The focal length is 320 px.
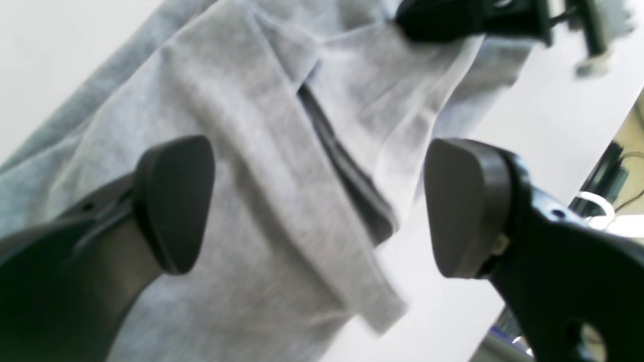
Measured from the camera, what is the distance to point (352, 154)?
18.4 centimetres

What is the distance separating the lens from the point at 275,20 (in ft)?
0.621

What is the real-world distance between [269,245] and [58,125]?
0.438ft

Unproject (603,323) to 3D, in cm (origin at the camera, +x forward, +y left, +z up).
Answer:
(5.4, -4.8, -2.4)

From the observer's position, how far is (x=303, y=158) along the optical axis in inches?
7.04

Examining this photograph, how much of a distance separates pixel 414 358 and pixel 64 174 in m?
0.230

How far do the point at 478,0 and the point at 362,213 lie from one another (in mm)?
133

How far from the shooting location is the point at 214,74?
7.09 inches

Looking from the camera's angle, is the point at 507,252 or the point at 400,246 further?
the point at 400,246

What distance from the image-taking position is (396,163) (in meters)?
0.192

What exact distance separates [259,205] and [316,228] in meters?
0.035

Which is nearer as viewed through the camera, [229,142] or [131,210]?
[131,210]

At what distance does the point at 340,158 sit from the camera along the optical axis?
18.4 centimetres

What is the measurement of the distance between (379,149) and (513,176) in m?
0.121

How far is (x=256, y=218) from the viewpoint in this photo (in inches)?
7.18

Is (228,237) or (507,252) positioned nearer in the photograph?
(507,252)

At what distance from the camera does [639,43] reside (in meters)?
0.264

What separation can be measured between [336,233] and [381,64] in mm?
108

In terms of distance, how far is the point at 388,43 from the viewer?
203 mm

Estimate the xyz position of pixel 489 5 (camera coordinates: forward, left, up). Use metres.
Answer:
(0.176, -0.092, 0.097)

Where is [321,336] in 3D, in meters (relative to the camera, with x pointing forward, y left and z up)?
(0.194, 0.000, -0.094)
